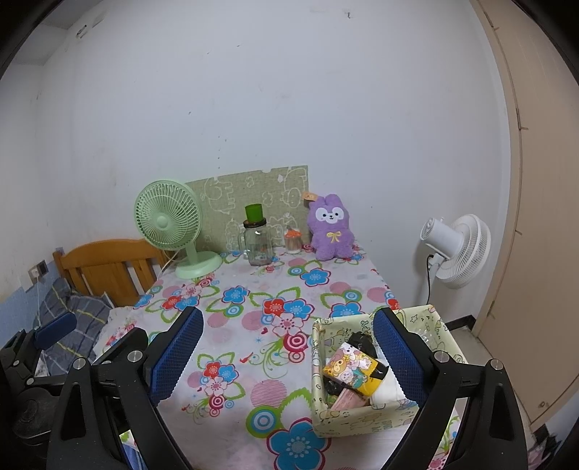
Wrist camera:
For a person standing where the camera is and facing the same way, which hand, right or left, is nearer to the white fan?
Options: left | right

right

With x increasing rightward in the image, would sorting the list [the white fan, the purple plush rabbit] by descending x leave it unchanged?
Options: yes | no

yes

